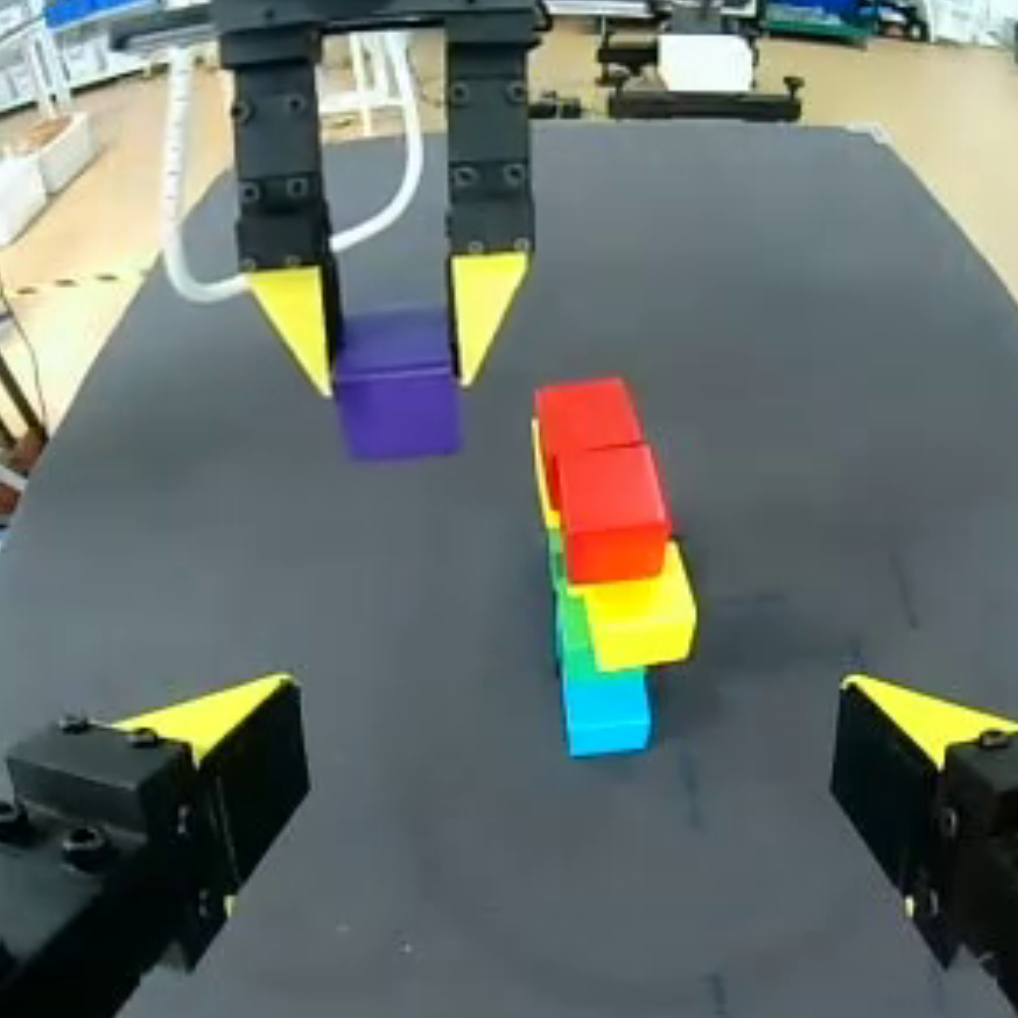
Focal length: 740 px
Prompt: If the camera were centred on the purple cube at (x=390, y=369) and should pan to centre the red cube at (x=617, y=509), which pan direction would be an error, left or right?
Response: left

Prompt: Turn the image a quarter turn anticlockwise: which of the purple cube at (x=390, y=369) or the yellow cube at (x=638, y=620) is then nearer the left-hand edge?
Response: the purple cube

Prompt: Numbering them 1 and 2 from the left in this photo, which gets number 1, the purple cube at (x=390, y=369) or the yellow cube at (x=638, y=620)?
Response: the purple cube

